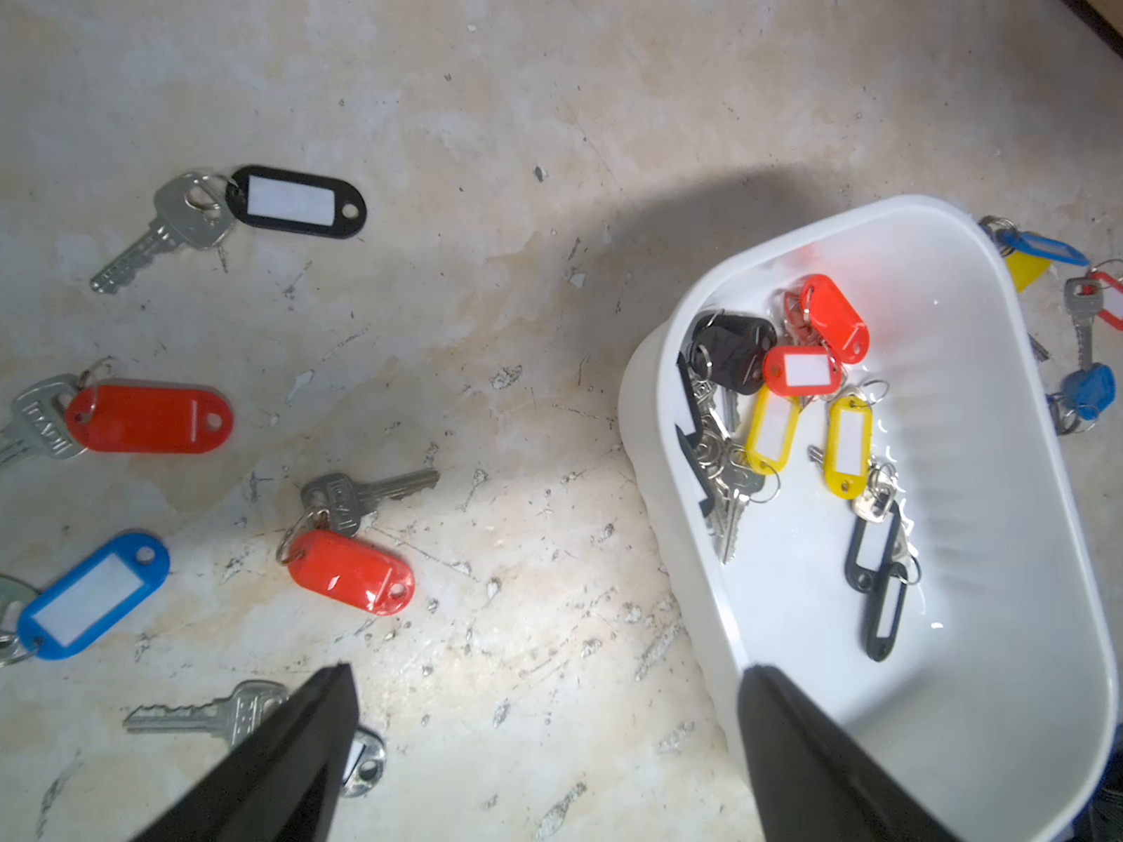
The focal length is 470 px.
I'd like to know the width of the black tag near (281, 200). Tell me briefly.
It's about 0.9 inches across.
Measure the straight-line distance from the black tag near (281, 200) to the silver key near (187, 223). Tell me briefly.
1.3 inches or so.
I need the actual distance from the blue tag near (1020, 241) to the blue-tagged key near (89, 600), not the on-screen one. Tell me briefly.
~18.6 inches
